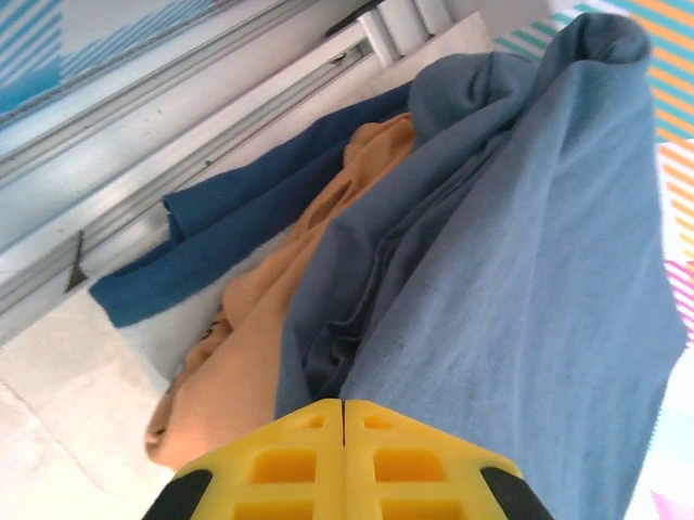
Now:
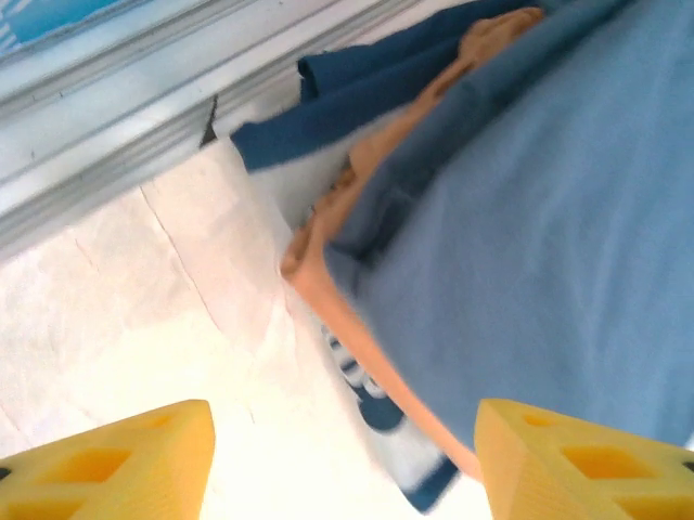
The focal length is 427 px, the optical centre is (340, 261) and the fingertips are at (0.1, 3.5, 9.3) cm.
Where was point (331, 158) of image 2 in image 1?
[204, 301]
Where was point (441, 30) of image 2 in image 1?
[323, 140]
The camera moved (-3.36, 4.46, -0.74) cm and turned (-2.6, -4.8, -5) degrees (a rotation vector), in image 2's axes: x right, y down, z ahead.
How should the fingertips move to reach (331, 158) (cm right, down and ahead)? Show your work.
Same point in image 1: (204, 301)
Lens distortion: small
Without the rotation = (204, 301) rotated by (2.6, 4.8, 5) degrees = (241, 271)
Parallax in y = 271 - 158 = 113 px
Pixels from centre = 271 - 261 = 10 px
Depth = (focal length * move down - pixels from centre * move ahead) / parallax = (427 * 4.46 - 10 * (-0.74)) / 113 = (1904.42 - (-7.4)) / 113 = 1911.82 / 113 = 16.9 cm
Right of the camera = (x - centre x) * depth / focal length = (331 - 340) * 16.9 / 427 = -0.4 cm
Down from the camera = (y - centre y) * depth / focal length = (158 - 261) * 16.9 / 427 = -4.1 cm
From the fingertips = (right, down, depth) - fingertips = (-0.4, -4.1, 16.9) - (0.1, 3.5, 9.3) = (-0.5, -7.6, 7.6) cm
Between the fingers? no
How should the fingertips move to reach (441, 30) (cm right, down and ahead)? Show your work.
Same point in image 1: (323, 140)
Lens distortion: small
Without the rotation = (323, 140) rotated by (2.6, 4.8, 5) degrees = (370, 119)
Parallax in y = 119 - 30 = 89 px
Pixels from centre = 119 - 261 = -142 px
Depth = (focal length * move down - pixels from centre * move ahead) / parallax = (427 * 4.46 - (-142) * (-0.74)) / 89 = (1904.42 - 105.08) / 89 = 1799.34 / 89 = 20.2 cm
Right of the camera = (x - centre x) * depth / focal length = (441 - 340) * 20.2 / 427 = 4.8 cm
Down from the camera = (y - centre y) * depth / focal length = (30 - 261) * 20.2 / 427 = -10.9 cm
From the fingertips = (right, down, depth) - fingertips = (4.8, -10.9, 20.2) - (0.1, 3.5, 9.3) = (4.7, -14.4, 10.9) cm
Between the fingers? no
